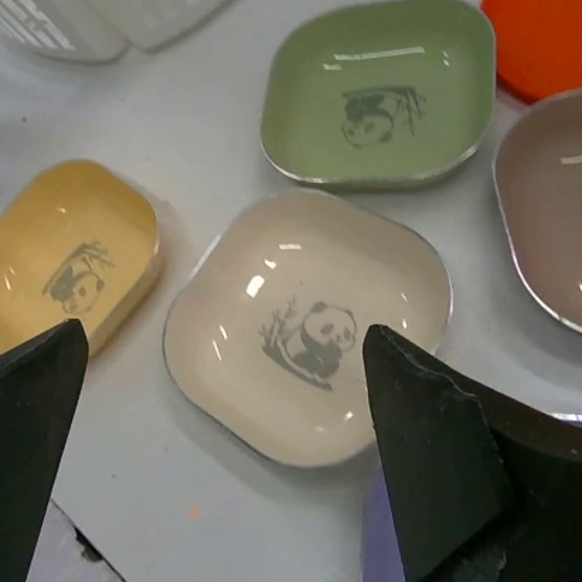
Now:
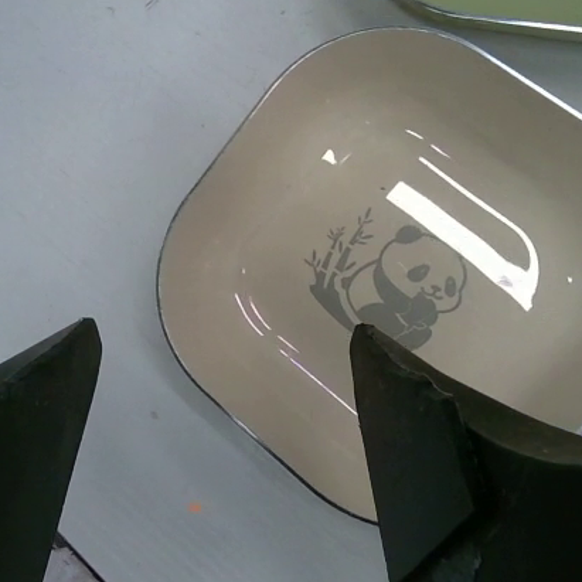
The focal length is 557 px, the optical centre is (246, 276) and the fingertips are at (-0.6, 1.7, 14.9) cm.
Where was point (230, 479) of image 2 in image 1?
[219, 487]
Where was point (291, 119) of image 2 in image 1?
[241, 248]
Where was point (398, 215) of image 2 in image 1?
[311, 297]
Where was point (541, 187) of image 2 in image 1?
[391, 270]
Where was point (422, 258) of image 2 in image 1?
[328, 320]
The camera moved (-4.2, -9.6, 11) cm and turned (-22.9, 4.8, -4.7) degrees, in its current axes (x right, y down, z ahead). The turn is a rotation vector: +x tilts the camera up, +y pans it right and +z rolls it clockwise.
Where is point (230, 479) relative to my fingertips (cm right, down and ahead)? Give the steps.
In image 1: (219, 487)
Lens distortion: small
Without the rotation = (219, 487) rotated by (22.9, -4.8, 4.7) degrees = (167, 251)
Shift in y = 251 - 479 = -228 px
Pixels from centre = 251 - 276 = -25 px
Depth = (focal length × move down - pixels from centre × move ahead) / shift = (557 × (-9.6) - (-25) × 11) / (-228) = (-5347.2 - (-275)) / (-228) = -5072.2 / (-228) = 22.2 cm
Right of the camera = (x - centre x) × depth / focal length = (230 - 246) × 22.2 / 557 = -0.6 cm
Down from the camera = (y - centre y) × depth / focal length = (479 - 276) × 22.2 / 557 = 8.1 cm
Offset = (right, down, depth) - fingertips = (-0.6, 8.1, 22.2) - (-0.6, 1.7, 14.9) = (0.0, 6.4, 7.3) cm
Is that point where the fingertips would close? no
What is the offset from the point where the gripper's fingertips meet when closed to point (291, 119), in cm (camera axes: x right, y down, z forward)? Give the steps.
In image 1: (241, 248)
Lens distortion: small
Without the rotation = (241, 248) rotated by (22.9, -4.8, 4.7) degrees = (203, 4)
Shift in y = 4 - 119 = -115 px
Pixels from centre = 4 - 276 = -272 px
Depth = (focal length × move down - pixels from centre × move ahead) / shift = (557 × (-9.6) - (-272) × 11) / (-115) = (-5347.2 - (-2992)) / (-115) = -2355.2 / (-115) = 20.5 cm
Right of the camera = (x - centre x) × depth / focal length = (291 - 246) × 20.5 / 557 = 1.7 cm
Down from the camera = (y - centre y) × depth / focal length = (119 - 276) × 20.5 / 557 = -5.8 cm
Offset = (right, down, depth) - fingertips = (1.7, -5.8, 20.5) - (-0.6, 1.7, 14.9) = (2.3, -7.5, 5.6) cm
Is that point where the fingertips would close? no
